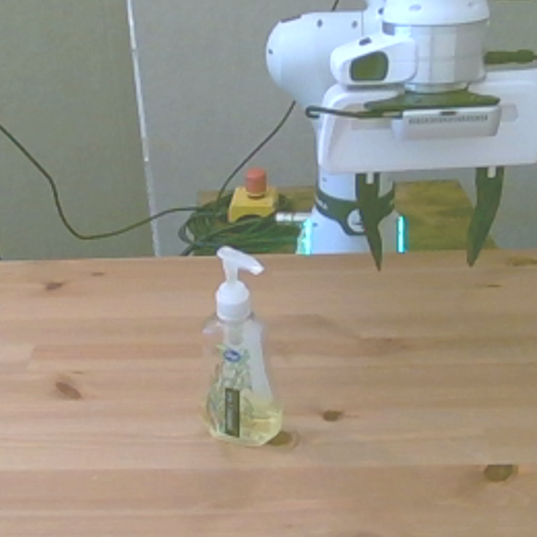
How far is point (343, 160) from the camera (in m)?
0.702
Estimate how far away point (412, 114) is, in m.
0.685
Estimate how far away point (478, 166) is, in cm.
71.0
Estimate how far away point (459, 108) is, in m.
0.681
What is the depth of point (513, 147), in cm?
69.1
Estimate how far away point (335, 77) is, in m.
0.658
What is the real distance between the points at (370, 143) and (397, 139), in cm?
2.3
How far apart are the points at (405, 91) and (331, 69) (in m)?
0.066
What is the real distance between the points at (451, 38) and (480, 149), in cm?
10.6
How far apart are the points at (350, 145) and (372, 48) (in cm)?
8.2
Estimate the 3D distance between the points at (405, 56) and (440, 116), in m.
0.069
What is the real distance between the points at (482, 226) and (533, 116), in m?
0.104
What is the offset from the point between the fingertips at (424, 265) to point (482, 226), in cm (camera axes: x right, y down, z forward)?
4.5, -3.4, -3.1
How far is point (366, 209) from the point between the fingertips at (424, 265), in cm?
8.4
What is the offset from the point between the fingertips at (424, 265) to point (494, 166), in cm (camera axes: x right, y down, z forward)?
4.8, -8.3, -5.6
